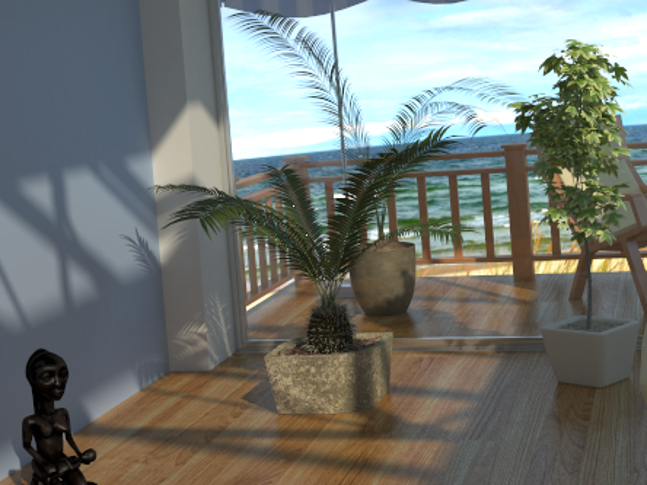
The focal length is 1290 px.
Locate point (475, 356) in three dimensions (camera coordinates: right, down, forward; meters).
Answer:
(0.69, 0.52, 6.05)

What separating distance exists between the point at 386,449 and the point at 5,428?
1.37 meters

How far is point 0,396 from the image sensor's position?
4627mm

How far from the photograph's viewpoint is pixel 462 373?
5.74 metres

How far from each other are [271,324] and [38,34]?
2105mm

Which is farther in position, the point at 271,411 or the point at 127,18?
the point at 127,18

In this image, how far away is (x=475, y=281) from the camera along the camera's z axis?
6.17 metres

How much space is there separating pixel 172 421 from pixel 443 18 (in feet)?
7.39

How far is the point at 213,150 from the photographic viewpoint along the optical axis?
20.6ft

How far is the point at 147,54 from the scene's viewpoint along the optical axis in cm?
597

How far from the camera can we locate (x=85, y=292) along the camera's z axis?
5316 mm

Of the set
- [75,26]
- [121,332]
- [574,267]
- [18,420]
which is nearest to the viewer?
[18,420]

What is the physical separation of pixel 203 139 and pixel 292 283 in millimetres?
848

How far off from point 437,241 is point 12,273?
7.31 feet

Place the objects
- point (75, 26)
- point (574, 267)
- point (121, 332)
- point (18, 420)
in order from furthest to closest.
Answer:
point (574, 267) → point (121, 332) → point (75, 26) → point (18, 420)

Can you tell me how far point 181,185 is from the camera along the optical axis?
5.47 meters

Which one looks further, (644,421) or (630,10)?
(630,10)

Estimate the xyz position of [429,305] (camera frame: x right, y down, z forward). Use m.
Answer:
(0.50, 0.29, 6.24)

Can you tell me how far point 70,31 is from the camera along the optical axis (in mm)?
5244

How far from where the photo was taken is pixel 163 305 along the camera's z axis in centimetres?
613

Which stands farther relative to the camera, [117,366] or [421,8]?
[421,8]

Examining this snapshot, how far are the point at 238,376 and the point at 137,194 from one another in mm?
951

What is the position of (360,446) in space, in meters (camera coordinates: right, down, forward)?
(0.13, 0.73, 4.75)
